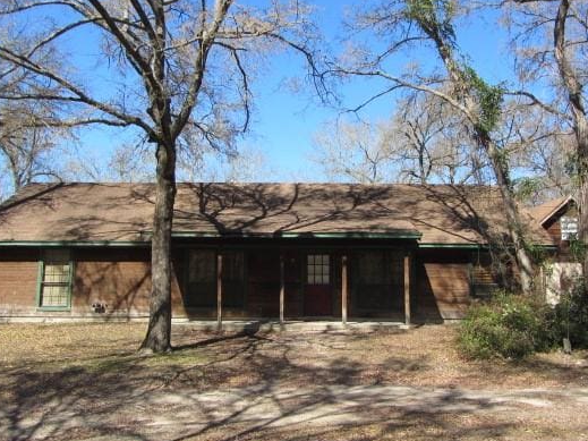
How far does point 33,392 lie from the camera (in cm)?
1042

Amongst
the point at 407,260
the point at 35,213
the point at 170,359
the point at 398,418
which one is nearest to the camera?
the point at 398,418

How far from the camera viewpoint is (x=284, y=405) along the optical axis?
30.7ft

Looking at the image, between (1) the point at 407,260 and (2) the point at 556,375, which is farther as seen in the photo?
(1) the point at 407,260

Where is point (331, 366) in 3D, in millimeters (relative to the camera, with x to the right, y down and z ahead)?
(790, 3069, 12592)

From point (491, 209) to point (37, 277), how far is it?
15.6 metres

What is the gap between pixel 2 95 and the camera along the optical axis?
12.2 metres

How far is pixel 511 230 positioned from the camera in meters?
15.9

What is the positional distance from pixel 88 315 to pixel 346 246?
343 inches

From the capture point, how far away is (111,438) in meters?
7.83

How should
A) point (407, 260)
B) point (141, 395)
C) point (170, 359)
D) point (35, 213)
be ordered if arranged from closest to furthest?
point (141, 395) < point (170, 359) < point (407, 260) < point (35, 213)

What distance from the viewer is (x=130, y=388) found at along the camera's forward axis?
35.3 ft

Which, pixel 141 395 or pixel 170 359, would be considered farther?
pixel 170 359

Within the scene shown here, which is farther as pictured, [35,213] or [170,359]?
[35,213]

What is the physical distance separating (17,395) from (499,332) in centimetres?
943

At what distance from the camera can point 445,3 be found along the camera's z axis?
1652cm

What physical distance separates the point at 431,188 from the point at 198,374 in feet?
48.0

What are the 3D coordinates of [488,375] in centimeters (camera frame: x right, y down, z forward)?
(378, 301, 1152)

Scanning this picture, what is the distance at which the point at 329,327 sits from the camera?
18.1m

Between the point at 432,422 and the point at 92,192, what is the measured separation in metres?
18.8

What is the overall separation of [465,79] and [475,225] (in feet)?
19.3

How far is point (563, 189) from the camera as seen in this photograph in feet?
78.3

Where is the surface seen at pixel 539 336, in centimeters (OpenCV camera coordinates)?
(546, 257, 1312)
